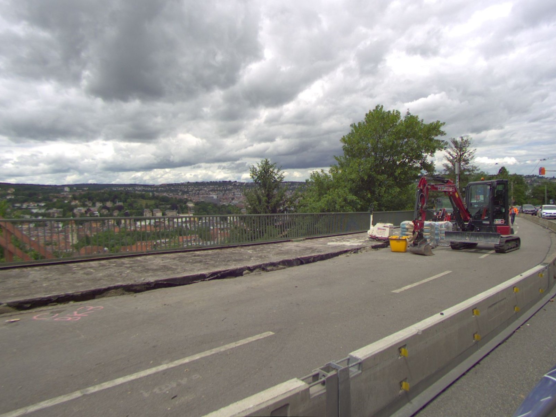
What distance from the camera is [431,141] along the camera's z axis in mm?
24092

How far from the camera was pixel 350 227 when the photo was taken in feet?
57.0

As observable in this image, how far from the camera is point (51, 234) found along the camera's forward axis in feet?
26.7

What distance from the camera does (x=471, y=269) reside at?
326 inches

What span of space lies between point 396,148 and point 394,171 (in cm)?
402

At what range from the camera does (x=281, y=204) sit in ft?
105

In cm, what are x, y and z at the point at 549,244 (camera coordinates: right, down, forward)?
(1060, 135, 1346)

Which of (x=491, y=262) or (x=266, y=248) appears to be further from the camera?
(x=266, y=248)

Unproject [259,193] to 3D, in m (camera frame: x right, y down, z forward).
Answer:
(-1.62, -1.28, 29.83)

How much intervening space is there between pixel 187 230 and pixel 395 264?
6080 mm

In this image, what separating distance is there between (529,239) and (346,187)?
11347mm

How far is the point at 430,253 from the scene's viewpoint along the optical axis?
11176mm

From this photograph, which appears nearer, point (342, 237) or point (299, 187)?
point (342, 237)

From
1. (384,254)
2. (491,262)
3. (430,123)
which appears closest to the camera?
(491,262)

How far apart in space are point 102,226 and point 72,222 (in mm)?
674

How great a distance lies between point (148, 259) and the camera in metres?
8.96

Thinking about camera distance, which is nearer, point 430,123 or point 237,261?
point 237,261

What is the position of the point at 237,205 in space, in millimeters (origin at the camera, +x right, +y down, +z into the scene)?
(-3637, -305, 31068)

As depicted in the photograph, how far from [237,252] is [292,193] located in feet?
71.0

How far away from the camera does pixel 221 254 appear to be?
9931mm

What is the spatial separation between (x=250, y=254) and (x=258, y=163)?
22.5m

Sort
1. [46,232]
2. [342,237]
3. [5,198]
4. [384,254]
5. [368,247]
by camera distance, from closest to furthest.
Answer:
[46,232] < [384,254] < [368,247] < [342,237] < [5,198]

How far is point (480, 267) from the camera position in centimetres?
864
